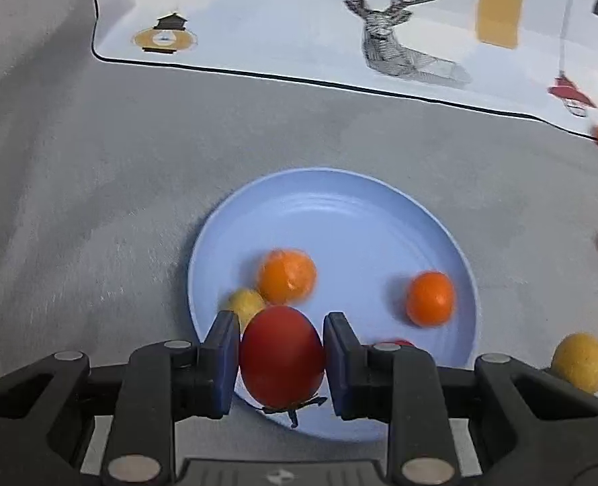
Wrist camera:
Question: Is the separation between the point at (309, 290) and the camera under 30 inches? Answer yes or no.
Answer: Yes

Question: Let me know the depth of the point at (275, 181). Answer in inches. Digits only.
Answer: 14.0

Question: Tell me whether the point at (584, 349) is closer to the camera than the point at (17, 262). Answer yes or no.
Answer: Yes

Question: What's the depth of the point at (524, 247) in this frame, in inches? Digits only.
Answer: 15.6

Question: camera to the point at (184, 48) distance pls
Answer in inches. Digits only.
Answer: 17.9

